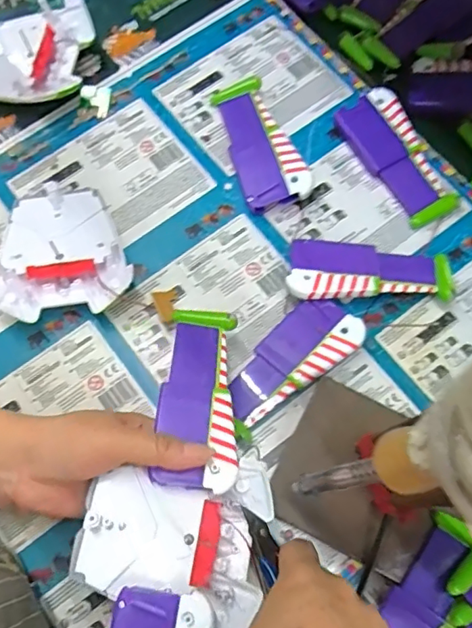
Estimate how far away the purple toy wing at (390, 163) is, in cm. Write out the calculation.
Edge pixels: (359, 98), (435, 220)
Physical span ≈ 11.6 cm
Span in the image = √((435 − 359)² + (220 − 98)²) = 144 px
Focal length ≈ 540 px
Depth = focal length × physical span / span in the image = 540 × 11.6 / 144 = 43.5 cm
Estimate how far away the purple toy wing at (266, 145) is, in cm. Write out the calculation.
Edge pixels: (239, 80), (284, 202)
Physical span ≈ 10.6 cm
Span in the image = √((284 − 239)² + (202 − 80)²) = 130 px
Depth = focal length × physical span / span in the image = 540 × 10.6 / 130 = 44.0 cm
